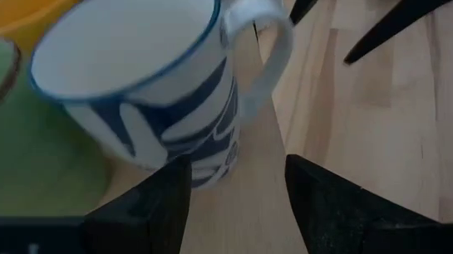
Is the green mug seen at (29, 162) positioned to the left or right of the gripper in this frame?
Left.

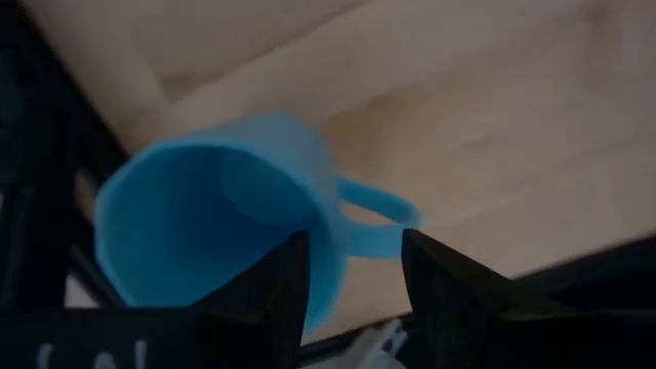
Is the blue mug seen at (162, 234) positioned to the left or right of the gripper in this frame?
Left.

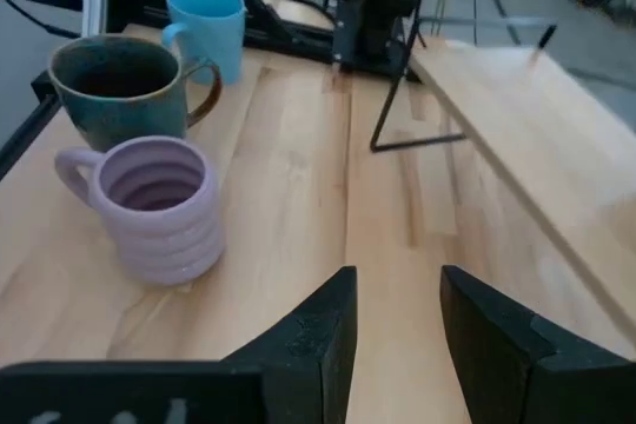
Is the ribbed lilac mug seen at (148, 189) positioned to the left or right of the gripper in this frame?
Left.

